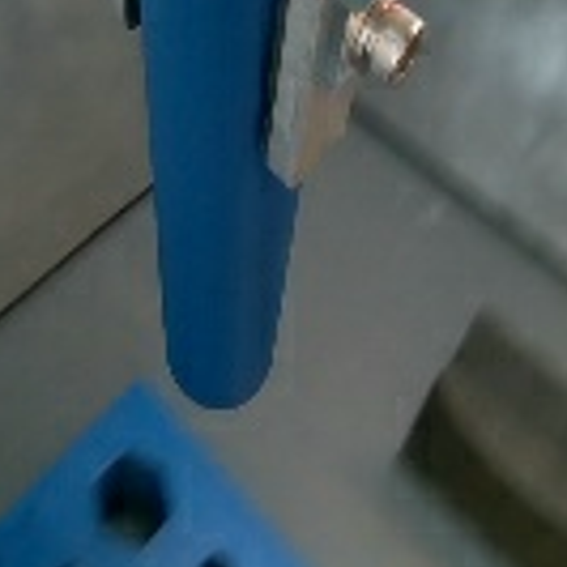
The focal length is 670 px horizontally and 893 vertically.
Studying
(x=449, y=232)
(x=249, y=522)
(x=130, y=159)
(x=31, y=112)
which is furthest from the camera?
(x=449, y=232)

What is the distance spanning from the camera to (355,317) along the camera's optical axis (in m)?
0.540

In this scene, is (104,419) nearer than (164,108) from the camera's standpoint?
No

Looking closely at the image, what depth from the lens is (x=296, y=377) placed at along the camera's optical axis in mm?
498

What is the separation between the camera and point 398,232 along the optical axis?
0.600m

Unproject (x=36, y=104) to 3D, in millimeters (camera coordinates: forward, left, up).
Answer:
(472, 184, 100)

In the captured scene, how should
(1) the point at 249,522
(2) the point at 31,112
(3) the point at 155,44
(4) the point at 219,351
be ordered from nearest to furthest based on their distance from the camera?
(3) the point at 155,44, (4) the point at 219,351, (1) the point at 249,522, (2) the point at 31,112

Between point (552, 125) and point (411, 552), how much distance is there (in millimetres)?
323

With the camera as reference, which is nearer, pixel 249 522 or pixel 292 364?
pixel 249 522

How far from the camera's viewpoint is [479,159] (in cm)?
63.2

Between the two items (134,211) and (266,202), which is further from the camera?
(134,211)

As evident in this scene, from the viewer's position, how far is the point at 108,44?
0.517m

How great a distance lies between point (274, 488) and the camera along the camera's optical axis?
0.450 m

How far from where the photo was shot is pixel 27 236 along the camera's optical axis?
470mm

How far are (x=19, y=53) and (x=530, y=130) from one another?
441 millimetres

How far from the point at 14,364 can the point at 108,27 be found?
0.215 meters

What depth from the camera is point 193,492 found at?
14.94 inches

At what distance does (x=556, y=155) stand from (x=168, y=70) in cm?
55.4

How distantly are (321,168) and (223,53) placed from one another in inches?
19.98

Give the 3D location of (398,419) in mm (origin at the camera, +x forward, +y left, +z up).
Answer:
(501, -79, -71)

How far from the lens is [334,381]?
50.4 cm

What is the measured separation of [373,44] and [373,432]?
1.308 feet

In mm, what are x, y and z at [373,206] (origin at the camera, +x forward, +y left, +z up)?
(610, -78, 52)
